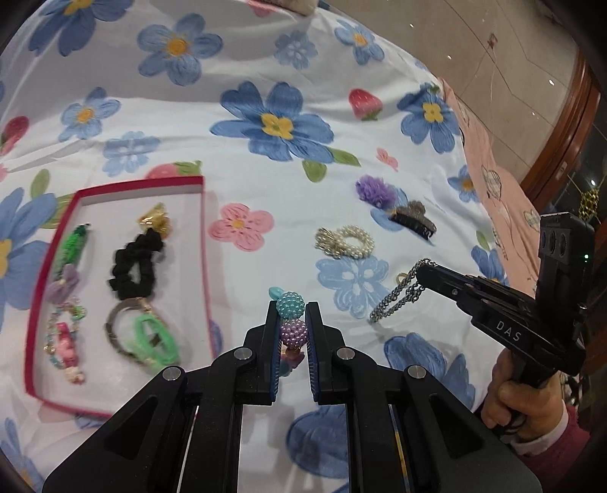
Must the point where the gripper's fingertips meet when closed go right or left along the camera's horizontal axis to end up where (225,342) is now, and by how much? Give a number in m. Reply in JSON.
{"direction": "left", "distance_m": 0.061}

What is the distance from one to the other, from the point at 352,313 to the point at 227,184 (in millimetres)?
248

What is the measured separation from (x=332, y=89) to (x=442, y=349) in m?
0.618

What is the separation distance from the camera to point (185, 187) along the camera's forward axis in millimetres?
301

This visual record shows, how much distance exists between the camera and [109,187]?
25.1cm

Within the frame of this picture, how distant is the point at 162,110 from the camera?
1.171 feet

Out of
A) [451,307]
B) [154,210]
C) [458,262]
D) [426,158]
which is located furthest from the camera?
[426,158]

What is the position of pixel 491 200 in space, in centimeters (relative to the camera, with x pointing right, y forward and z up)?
(93.2, 78.3, 23.2)

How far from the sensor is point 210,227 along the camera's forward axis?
0.918 ft

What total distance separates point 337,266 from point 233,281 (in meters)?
0.130

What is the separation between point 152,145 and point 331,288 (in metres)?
0.375

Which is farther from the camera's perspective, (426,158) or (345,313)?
(426,158)

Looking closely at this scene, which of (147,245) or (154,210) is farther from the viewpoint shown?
(154,210)

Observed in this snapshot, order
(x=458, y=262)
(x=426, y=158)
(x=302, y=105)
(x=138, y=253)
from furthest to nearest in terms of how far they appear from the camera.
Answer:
(x=426, y=158), (x=302, y=105), (x=458, y=262), (x=138, y=253)

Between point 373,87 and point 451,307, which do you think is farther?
point 373,87

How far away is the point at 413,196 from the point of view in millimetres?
508

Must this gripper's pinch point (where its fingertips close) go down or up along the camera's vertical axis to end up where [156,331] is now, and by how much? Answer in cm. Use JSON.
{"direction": "down", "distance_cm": 3.1}

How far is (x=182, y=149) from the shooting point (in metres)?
0.345

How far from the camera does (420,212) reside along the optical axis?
39.7 cm

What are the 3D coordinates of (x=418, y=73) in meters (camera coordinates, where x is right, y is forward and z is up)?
(0.435, 0.549, 0.611)

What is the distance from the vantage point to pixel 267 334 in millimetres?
91

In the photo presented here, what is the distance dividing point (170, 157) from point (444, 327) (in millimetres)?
493

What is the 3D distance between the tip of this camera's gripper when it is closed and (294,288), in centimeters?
12.5

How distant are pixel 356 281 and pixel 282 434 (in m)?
0.202

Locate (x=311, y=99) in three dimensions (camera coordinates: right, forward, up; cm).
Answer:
(4.7, 50.6, 38.0)

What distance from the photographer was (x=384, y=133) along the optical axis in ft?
1.940

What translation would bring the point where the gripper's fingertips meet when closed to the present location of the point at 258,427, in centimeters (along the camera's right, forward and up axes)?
(-2.5, 0.3, -9.5)
